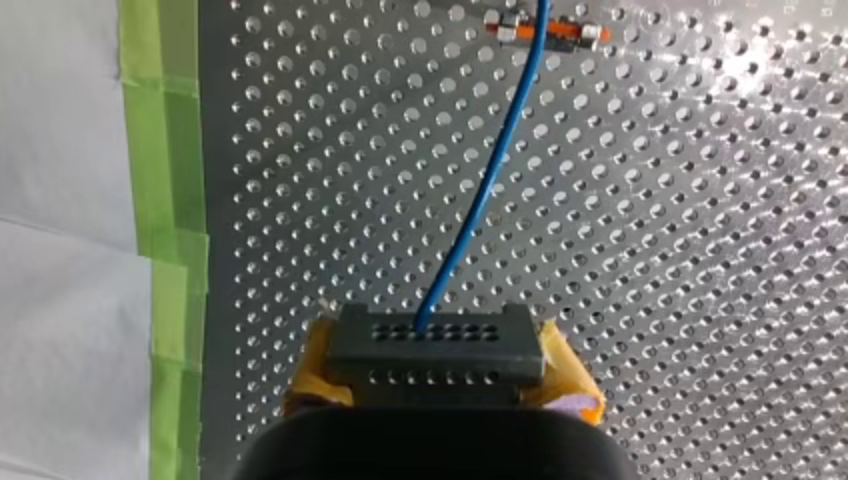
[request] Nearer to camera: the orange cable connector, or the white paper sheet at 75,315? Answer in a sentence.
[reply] Comparing the orange cable connector and the white paper sheet at 75,315, the smaller distance from the camera belongs to the orange cable connector.
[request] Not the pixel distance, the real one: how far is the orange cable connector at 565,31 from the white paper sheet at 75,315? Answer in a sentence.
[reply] The real-world distance between the orange cable connector at 565,31 and the white paper sheet at 75,315 is approximately 15.8 inches.
